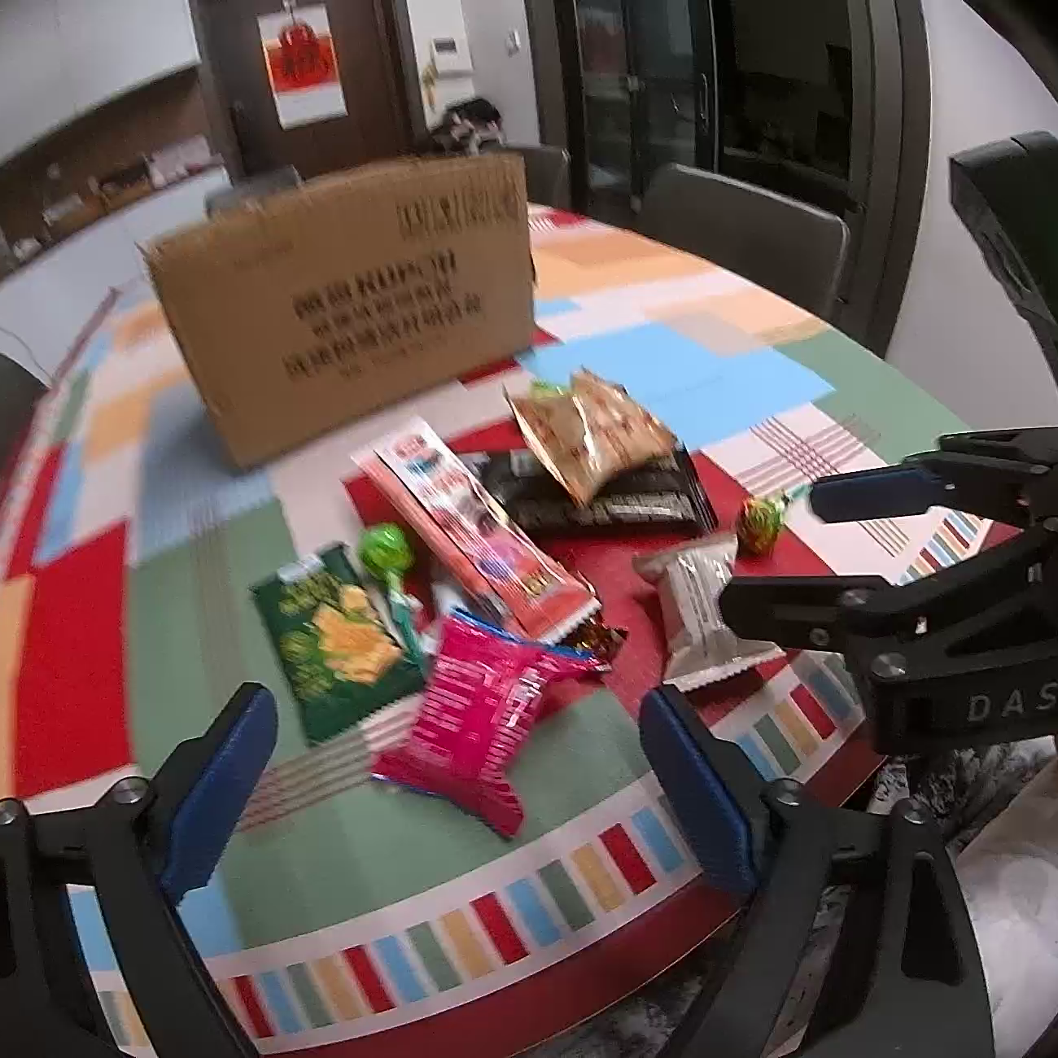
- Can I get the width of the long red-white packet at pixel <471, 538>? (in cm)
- 3.3 cm.
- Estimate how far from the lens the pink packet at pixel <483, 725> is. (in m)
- 0.151 m.
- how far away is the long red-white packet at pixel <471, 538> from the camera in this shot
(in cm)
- 20.0 cm.
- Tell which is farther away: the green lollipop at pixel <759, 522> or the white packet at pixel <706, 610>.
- The green lollipop.
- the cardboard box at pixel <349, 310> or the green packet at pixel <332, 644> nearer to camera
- The green packet.
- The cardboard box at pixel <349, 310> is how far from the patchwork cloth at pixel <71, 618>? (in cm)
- 25.4 cm.
